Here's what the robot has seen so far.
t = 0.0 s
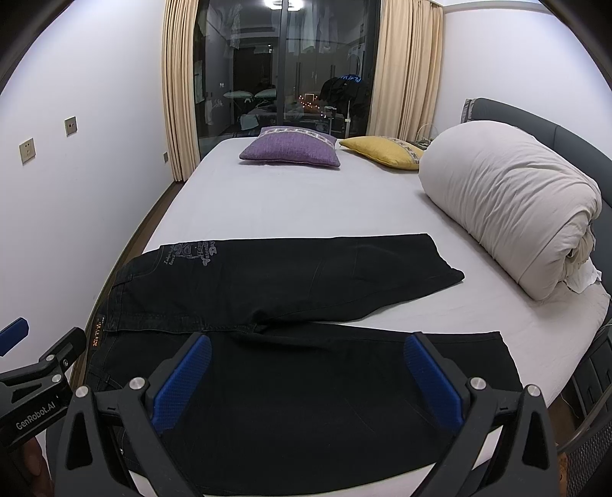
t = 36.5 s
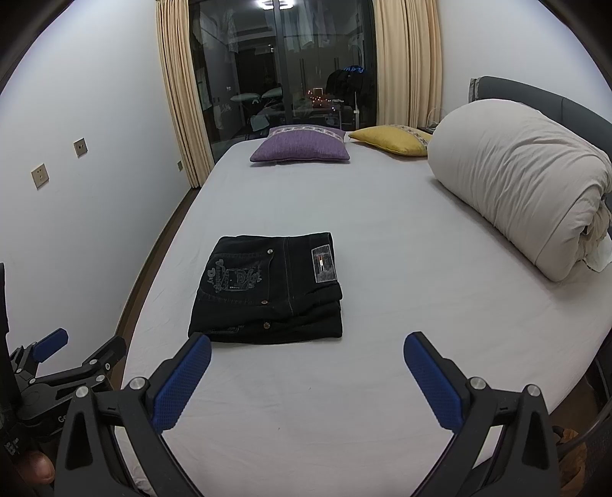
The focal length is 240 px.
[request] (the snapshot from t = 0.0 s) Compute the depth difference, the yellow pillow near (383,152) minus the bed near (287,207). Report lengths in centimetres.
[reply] roughly 30.5cm
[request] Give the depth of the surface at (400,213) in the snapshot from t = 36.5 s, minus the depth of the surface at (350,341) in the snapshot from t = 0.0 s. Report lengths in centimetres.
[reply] 21.3cm
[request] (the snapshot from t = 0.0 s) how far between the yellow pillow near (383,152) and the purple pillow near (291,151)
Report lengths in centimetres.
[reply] roughly 40.2cm
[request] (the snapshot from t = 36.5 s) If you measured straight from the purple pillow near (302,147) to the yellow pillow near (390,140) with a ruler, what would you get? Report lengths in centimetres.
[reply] roughly 37.8cm
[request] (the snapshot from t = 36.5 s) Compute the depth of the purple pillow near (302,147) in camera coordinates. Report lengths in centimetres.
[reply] roughly 83.8cm
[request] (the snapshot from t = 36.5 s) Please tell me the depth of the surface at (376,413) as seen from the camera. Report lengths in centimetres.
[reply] roughly 23.8cm
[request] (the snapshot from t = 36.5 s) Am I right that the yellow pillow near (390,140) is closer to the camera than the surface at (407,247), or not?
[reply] no
